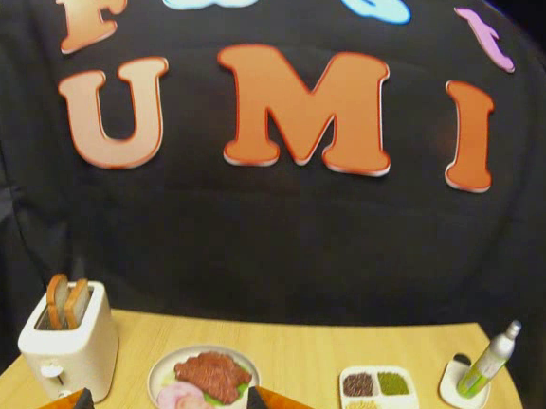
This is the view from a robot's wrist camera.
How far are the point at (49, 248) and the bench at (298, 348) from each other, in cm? 78.8
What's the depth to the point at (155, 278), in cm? 80.3
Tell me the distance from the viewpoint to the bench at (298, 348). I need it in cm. 58.6
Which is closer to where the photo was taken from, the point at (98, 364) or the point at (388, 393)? point at (98, 364)
